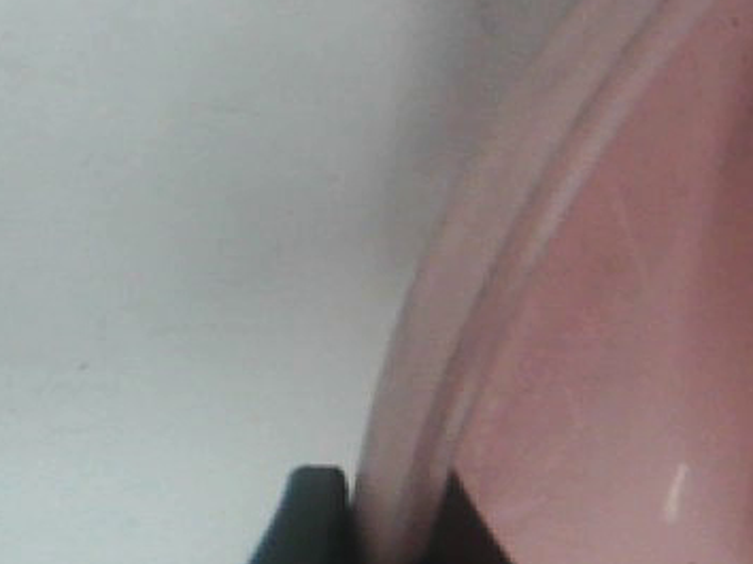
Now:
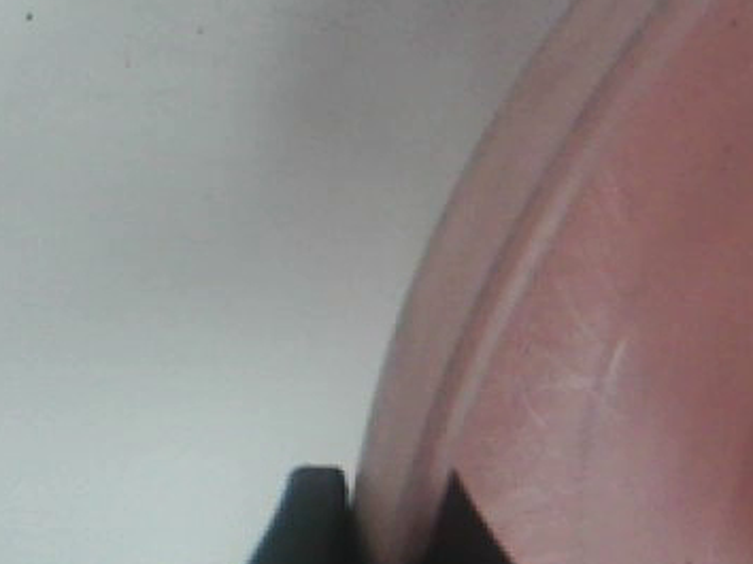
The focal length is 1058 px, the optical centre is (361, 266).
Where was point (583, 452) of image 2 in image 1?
moved
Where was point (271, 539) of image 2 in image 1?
on the gripper
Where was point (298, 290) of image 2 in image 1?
out of view
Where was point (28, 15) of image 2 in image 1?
out of view
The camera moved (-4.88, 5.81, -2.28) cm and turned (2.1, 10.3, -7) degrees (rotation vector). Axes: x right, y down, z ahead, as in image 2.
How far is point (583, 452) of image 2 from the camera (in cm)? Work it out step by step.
Same point in image 1: it moved, so can't triangulate
Depth ≈ 11.8 cm
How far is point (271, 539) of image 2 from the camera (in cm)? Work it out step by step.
Same point in image 1: it moves with the camera, so can't triangulate
Depth ≈ 9.8 cm
